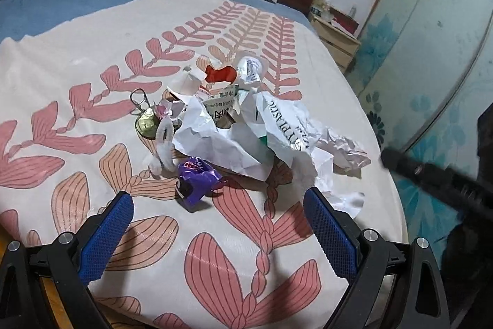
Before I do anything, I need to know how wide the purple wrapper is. about 0.032 m
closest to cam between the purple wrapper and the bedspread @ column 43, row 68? the purple wrapper
